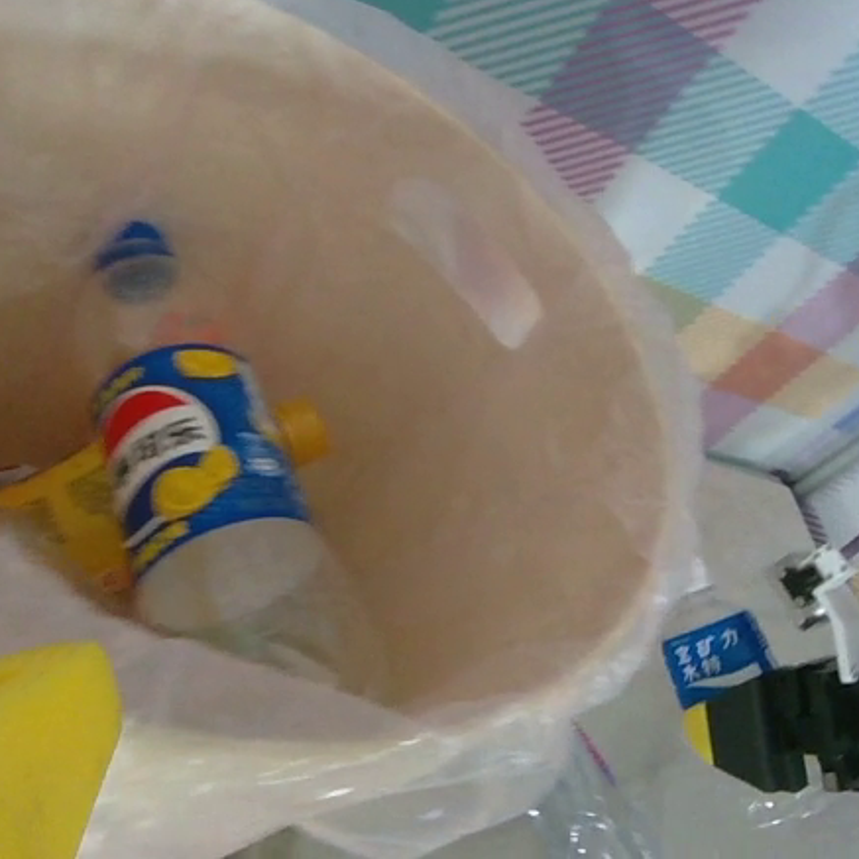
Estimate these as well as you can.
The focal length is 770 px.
<question>If the camera moved only as far as the blue cap seen at (138,238) is away, would it still fall short of the blue-capped bottle seen at (234,569)?</question>
<answer>no</answer>
<question>If objects in the photo were listed from top to bottom, which of the blue-capped bottle seen at (234,569) or the blue cap seen at (138,238) would come earlier?</question>
<answer>the blue cap</answer>
